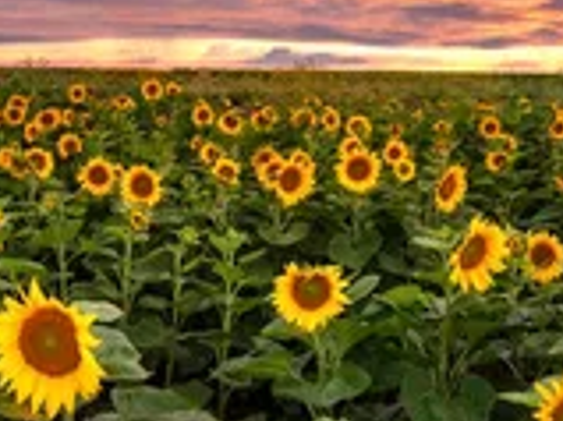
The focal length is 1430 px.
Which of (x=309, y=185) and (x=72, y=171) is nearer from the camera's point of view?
(x=309, y=185)

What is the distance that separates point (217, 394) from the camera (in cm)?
715

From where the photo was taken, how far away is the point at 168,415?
151 inches

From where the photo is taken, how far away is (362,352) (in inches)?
236

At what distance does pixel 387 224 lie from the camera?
10216 mm

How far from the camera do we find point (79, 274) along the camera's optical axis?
9.32 metres

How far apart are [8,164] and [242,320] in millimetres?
3137

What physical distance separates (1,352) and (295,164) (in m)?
5.84

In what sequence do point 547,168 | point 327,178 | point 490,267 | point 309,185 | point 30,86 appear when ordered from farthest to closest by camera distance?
1. point 30,86
2. point 547,168
3. point 327,178
4. point 309,185
5. point 490,267

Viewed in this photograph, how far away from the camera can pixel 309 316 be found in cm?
511

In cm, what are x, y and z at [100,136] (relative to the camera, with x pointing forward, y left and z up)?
(1421, 179, 74)

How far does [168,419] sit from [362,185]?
5514 millimetres

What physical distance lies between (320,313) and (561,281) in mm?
1881

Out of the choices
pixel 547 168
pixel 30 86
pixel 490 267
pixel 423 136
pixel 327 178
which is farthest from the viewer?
pixel 30 86

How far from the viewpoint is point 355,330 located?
5238 millimetres

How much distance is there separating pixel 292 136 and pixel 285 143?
223 millimetres

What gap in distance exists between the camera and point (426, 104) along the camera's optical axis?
25.3 m

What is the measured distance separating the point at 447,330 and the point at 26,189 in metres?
6.01

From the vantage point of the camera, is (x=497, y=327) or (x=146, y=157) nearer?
(x=497, y=327)

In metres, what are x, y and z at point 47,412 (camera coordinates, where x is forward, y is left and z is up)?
(3.64, 0.59, -0.51)

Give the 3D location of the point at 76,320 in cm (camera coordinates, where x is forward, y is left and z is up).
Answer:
(356, 51, -27)

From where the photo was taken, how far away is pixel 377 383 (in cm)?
566

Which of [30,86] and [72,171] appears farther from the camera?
[30,86]
